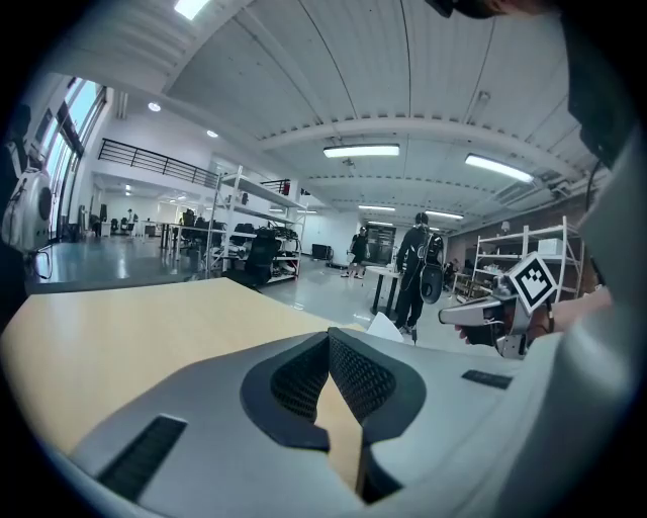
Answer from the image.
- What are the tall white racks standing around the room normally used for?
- They are normally used for storing things on their shelves.
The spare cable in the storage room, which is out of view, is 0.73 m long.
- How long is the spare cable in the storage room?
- 0.73 m
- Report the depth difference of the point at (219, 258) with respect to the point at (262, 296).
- 1.28 m.
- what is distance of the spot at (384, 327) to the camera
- 0.30 m.
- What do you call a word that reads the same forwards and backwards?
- A palindrome.
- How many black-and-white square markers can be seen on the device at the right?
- Just one.
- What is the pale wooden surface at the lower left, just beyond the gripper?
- It is a tabletop.
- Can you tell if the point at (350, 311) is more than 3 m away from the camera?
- No.
